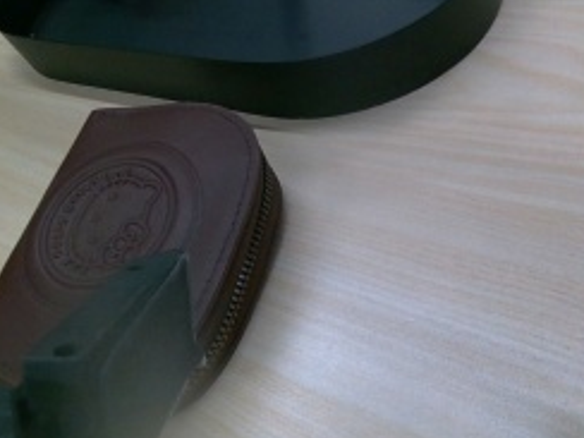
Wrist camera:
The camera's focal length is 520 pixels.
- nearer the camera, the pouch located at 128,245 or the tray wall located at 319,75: the pouch
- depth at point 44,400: 0.07 m
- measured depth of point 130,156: 0.19 m
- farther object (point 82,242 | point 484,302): point 82,242
